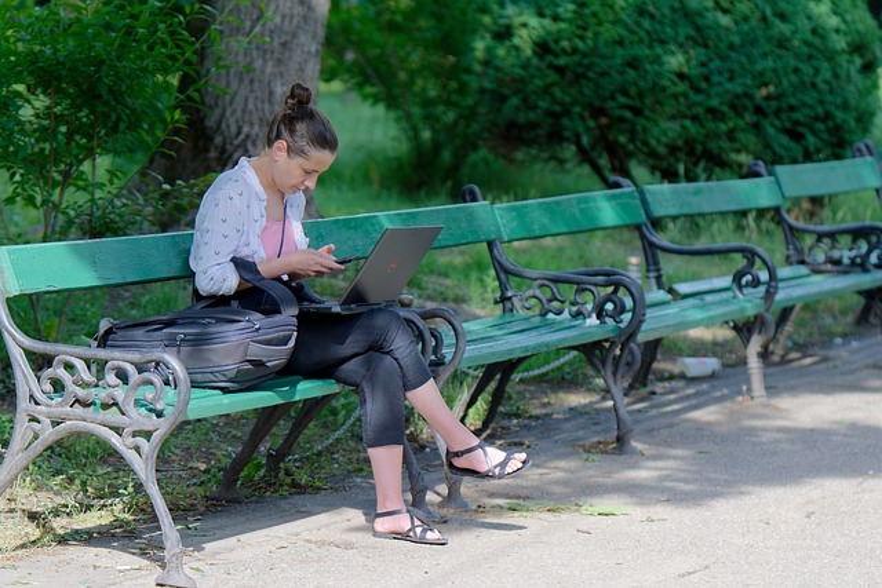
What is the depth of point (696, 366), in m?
13.325
